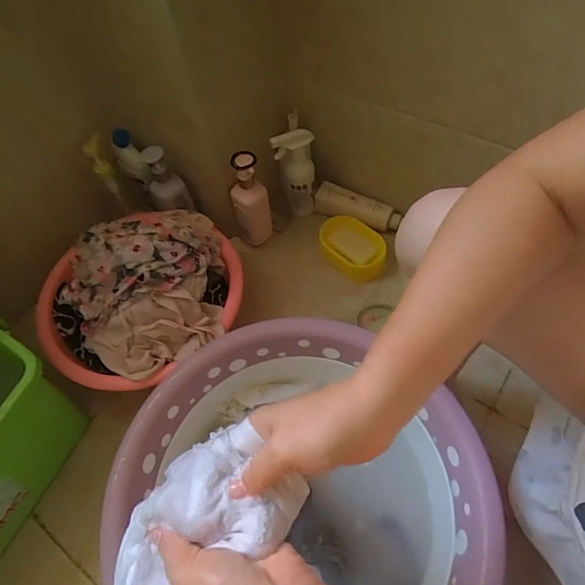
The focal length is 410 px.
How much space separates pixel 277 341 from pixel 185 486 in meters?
0.391

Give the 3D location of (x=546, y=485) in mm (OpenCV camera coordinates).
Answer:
(330, 251, 531)

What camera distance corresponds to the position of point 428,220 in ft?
1.250

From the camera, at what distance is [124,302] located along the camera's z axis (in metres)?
0.682

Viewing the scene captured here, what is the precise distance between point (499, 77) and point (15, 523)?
1070 mm

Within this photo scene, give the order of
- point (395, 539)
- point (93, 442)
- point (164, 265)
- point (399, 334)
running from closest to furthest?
point (399, 334) → point (395, 539) → point (164, 265) → point (93, 442)

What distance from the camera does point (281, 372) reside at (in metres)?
0.716

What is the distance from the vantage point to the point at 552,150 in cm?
27.1

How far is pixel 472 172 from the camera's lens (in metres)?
0.804

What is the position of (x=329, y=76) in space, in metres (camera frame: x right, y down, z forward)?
(0.074, -0.436, 0.821)

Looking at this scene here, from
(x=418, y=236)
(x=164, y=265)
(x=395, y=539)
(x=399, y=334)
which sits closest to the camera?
(x=399, y=334)

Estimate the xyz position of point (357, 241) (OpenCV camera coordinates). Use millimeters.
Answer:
(147, -116, 927)

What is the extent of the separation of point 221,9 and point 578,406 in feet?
2.388

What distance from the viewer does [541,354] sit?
0.393m

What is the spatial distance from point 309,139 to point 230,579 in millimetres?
816

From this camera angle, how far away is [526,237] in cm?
27.8

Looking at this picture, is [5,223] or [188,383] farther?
[5,223]

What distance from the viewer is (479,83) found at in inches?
24.49

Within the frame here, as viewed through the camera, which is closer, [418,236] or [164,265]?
[418,236]

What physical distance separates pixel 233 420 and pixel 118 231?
1.264 ft

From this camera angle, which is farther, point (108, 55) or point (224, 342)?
point (108, 55)

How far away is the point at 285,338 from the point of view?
0.659 meters

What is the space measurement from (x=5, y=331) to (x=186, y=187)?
470 millimetres
